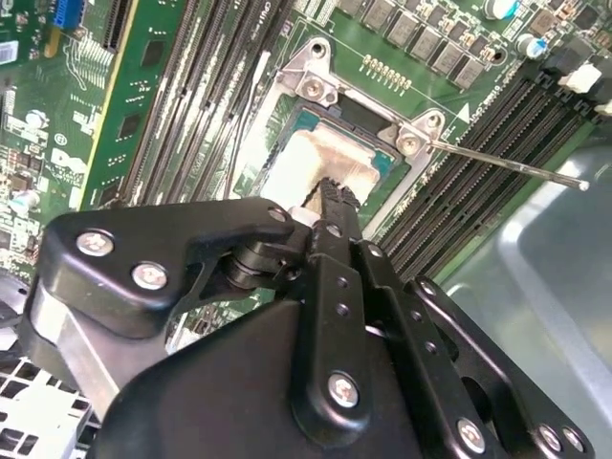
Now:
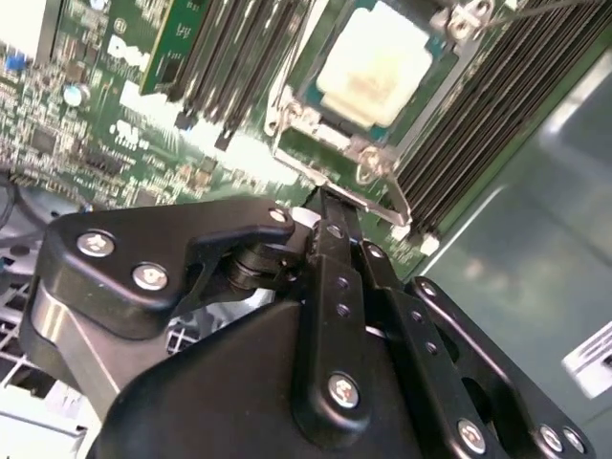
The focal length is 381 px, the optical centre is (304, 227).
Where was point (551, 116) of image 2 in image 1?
[510, 219]
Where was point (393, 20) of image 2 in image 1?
[337, 138]
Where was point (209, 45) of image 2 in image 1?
[151, 159]
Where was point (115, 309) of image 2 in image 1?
on the gripper
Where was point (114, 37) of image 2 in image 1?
[56, 150]
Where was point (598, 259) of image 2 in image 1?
hidden
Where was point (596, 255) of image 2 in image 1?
hidden
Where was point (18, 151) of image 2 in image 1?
out of view
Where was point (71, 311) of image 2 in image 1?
on the gripper
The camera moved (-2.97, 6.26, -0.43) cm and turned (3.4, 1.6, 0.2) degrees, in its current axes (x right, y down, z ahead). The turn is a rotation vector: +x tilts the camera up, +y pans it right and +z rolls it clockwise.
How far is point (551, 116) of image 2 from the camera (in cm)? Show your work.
In image 1: (510, 219)
Lens distortion: small
With the camera's turn undone = (510, 219) rotated by (-3.4, -1.6, -0.2) degrees = (497, 241)
Shift in y = 241 − 116 = 125 px
Pixels from centre = 241 − 227 = 14 px
Depth = (focal length × move down − pixels from centre × move ahead) / shift = (381 × 6.26 − 14 × (-0.43)) / 125 = (2385.06 − (-6.02)) / 125 = 2391.08 / 125 = 19.1 cm
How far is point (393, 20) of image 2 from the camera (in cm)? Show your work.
In image 1: (337, 138)
Lens distortion: small
With the camera's turn undone = (337, 138) rotated by (-3.4, -1.6, -0.2) degrees = (326, 162)
Shift in y = 162 − 20 = 142 px
Pixels from centre = 162 − 227 = -65 px
Depth = (focal length × move down − pixels from centre × move ahead) / shift = (381 × 6.26 − (-65) × (-0.43)) / 142 = (2385.06 − 27.95) / 142 = 2357.11 / 142 = 16.6 cm
